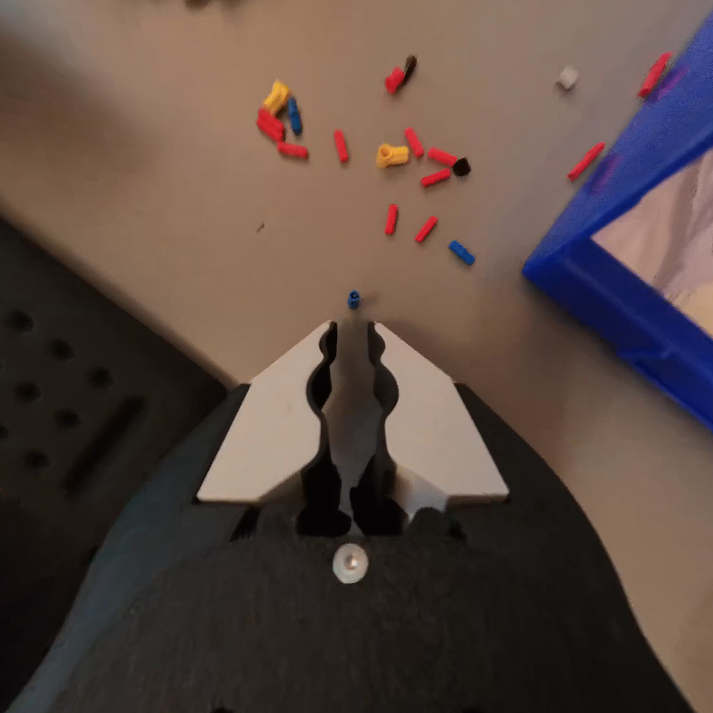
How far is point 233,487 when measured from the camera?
2.57 inches

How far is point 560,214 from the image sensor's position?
0.168 meters

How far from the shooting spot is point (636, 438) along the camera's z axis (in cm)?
17.2

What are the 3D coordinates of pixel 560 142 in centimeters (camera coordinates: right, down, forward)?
(11.5, -12.0, 16.8)

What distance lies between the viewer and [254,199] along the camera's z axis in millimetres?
161

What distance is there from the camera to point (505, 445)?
7.5 centimetres

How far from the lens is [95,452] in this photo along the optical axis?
0.140m

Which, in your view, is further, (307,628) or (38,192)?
(38,192)

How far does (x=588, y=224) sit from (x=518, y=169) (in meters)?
0.089

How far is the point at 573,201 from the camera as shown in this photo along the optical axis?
16.1 centimetres

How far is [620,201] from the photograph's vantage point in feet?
0.300

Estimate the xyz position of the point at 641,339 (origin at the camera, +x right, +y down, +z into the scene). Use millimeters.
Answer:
(122, -7, 128)

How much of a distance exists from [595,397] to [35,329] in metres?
0.287

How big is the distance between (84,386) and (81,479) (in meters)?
0.044

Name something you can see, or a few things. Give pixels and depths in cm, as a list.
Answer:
- black holed plate (58, 405): 13.7 cm
- tan table (154, 173): 15.8 cm
- blue bin (625, 293): 11.9 cm
- small blue pin (354, 300): 15.3 cm

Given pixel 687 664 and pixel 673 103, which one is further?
pixel 687 664

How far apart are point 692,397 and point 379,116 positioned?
0.208 meters
